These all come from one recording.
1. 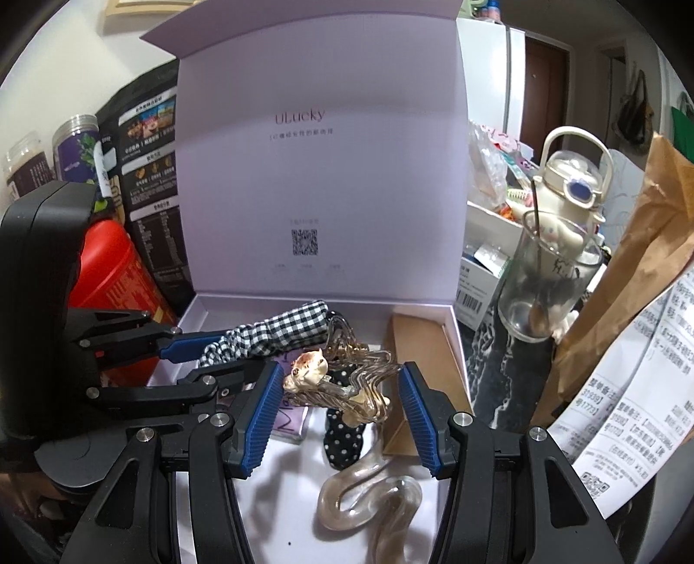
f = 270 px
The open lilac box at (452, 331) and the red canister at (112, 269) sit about 9.9 inches from each other.
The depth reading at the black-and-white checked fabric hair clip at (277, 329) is 5.9 inches.
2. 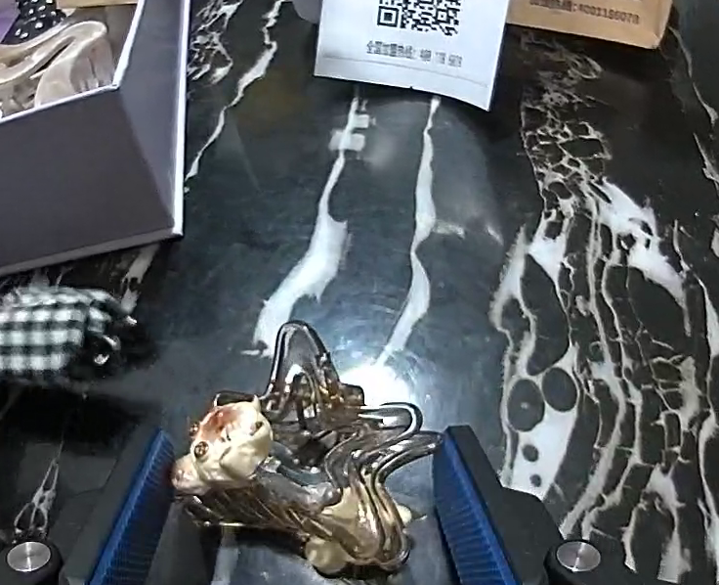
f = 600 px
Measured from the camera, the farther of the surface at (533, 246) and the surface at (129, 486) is the surface at (533, 246).
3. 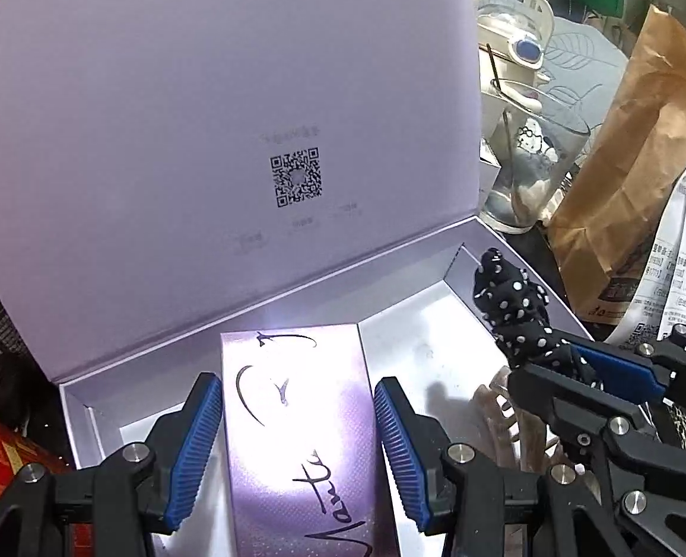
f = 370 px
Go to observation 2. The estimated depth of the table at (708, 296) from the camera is 6.3 inches.
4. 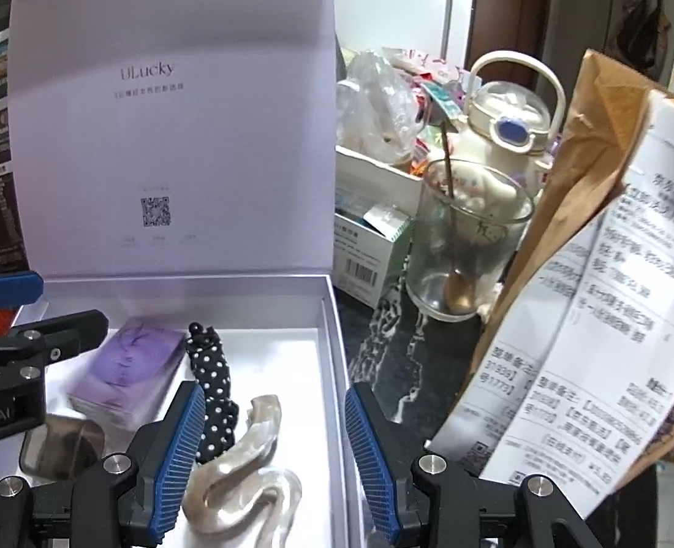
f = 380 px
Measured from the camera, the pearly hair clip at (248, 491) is 6.2 inches away.
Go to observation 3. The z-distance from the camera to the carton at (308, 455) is 4.1 inches.
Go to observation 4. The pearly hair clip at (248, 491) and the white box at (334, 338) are 4.0 inches apart.
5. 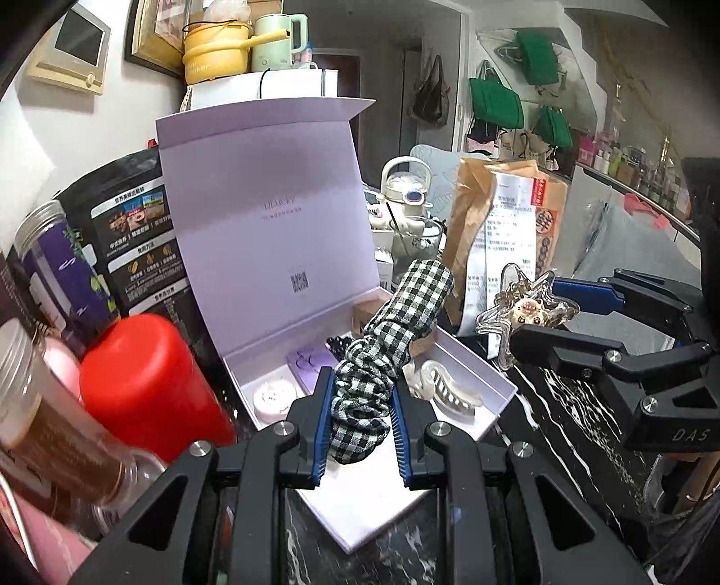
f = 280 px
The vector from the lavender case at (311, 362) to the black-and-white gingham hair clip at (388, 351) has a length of 8.7 inches.
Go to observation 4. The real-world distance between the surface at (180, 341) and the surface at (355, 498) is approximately 6.2 inches.
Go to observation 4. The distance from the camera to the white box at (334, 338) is 8.7 inches.
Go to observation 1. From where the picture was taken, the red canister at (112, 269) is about 5.6 inches away.
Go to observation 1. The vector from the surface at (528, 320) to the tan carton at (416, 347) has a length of 5.9 inches.
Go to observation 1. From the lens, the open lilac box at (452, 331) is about 7.0 inches away.
